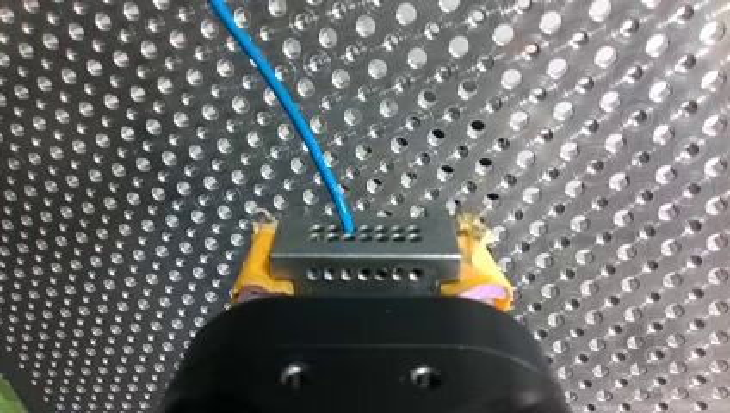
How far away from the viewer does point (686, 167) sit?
238 mm

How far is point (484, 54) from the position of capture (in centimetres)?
23.7

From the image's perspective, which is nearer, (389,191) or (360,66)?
(360,66)

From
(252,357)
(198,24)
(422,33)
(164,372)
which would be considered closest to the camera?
(252,357)

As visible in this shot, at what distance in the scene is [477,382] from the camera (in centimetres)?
7.4

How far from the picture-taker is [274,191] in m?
0.30

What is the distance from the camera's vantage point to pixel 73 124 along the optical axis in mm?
316

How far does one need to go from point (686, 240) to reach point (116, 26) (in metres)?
0.31

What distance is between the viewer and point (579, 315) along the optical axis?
290mm

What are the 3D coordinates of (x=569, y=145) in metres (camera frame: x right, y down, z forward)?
(0.098, -0.032, 0.247)

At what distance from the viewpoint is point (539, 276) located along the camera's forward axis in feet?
0.93

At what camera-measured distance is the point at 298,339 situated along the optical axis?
0.267 feet

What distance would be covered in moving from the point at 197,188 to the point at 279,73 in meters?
0.10

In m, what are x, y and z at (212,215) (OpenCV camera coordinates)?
(-0.095, 0.002, 0.323)

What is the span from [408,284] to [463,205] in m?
0.16

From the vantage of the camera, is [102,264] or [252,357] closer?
[252,357]

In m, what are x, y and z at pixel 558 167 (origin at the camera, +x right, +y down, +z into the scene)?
(0.095, -0.022, 0.253)

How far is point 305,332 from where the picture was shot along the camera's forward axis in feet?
0.27

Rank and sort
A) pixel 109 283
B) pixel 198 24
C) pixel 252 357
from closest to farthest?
pixel 252 357 < pixel 198 24 < pixel 109 283

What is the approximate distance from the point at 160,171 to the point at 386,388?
10.97 inches

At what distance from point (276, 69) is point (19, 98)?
0.17 metres

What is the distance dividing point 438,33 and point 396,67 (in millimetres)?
25

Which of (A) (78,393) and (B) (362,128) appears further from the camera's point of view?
(A) (78,393)
